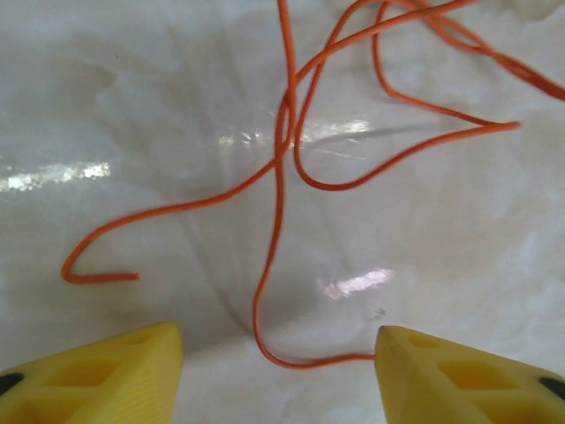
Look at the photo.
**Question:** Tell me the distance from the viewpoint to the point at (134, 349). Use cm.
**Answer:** I'd estimate 7.5 cm.

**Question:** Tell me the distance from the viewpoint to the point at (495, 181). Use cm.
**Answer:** I'd estimate 12.3 cm.

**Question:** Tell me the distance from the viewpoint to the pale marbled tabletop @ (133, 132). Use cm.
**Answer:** I'd estimate 8.5 cm.

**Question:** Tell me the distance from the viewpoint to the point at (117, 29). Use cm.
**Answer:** I'd estimate 7.9 cm.

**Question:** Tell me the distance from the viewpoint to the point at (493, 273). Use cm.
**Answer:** I'd estimate 13.1 cm.

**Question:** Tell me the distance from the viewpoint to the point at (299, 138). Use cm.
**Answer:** I'd estimate 9.8 cm.

